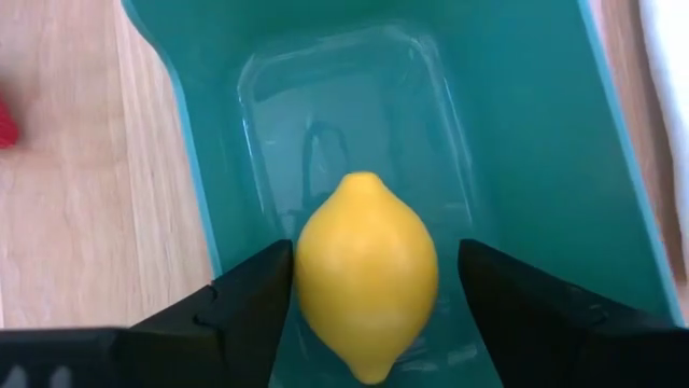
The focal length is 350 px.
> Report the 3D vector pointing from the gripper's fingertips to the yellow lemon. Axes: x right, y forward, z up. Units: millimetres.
(-5, -21, -1)
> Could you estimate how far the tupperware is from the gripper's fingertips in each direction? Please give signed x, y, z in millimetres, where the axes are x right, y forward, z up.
(43, -2, 40)
